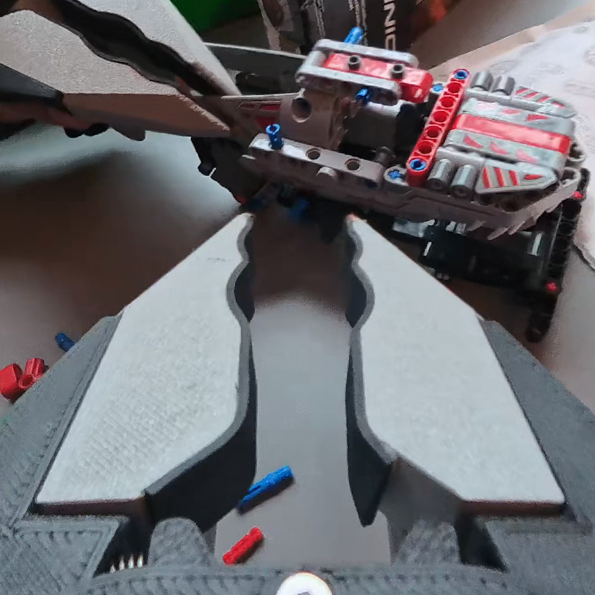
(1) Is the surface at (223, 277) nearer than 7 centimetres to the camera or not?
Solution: No
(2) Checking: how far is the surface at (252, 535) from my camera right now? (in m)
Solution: Somewhere near 0.180 metres.
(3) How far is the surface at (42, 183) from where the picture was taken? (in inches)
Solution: I'd say 12.2 inches.
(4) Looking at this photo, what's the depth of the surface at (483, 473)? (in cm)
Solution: Maybe 6.8 centimetres.
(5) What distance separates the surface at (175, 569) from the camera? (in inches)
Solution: 2.3 inches, roughly.
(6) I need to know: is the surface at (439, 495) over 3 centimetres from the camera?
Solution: Yes
